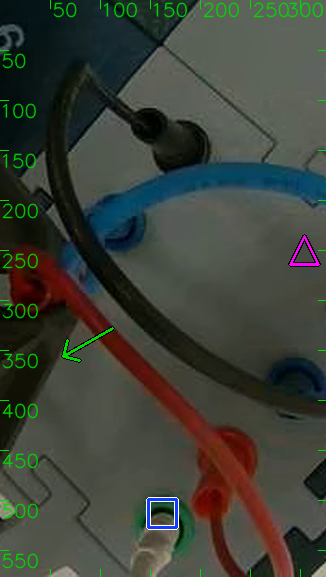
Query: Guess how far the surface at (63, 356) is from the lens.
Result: 17.2 cm
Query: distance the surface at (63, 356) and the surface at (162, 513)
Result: 4.4 cm
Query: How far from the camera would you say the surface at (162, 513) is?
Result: 16.6 cm
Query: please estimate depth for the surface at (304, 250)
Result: 15.8 cm
